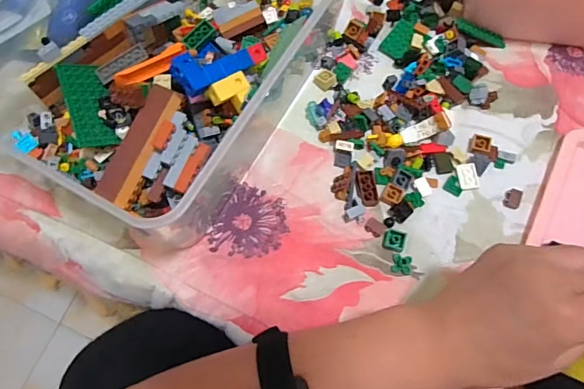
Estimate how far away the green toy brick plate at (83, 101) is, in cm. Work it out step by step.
Edges: (75, 64), (99, 148)
Actual span ≈ 7.7 cm
Span in the image = √((99 − 75)² + (148 − 64)²) = 87 px
Focal length ≈ 440 px
Depth = focal length × actual span / span in the image = 440 × 7.7 / 87 = 38.9 cm
